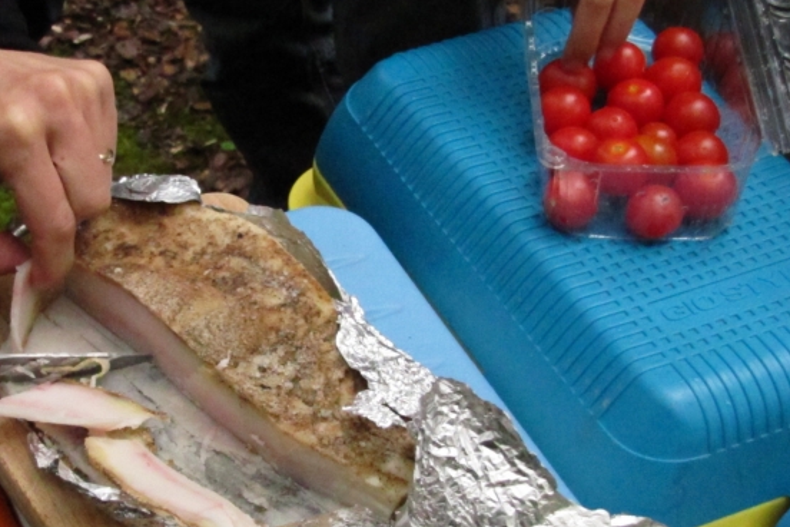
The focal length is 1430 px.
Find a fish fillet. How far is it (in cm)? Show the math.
Location: (239, 341)
Edge pixels: (102, 215), (405, 493)
Apparent span = √((405 - 102)² + (493 - 215)²) = 411 px
Actual span ≈ 21.4 cm
Distance from the camera = focal length × actual span / apparent span = 1430 × 21.4 / 411 = 74.5 cm
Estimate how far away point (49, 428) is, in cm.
71.4
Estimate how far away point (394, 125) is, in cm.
89.8
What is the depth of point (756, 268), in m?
0.812
